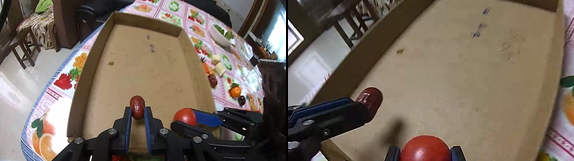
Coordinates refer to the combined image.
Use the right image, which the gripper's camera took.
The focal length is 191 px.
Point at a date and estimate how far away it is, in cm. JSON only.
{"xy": [370, 99], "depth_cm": 15.3}
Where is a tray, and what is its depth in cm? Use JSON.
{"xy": [557, 62], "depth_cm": 12.8}
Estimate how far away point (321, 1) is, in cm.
231.5
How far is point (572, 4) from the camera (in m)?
0.197
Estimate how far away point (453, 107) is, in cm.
16.9
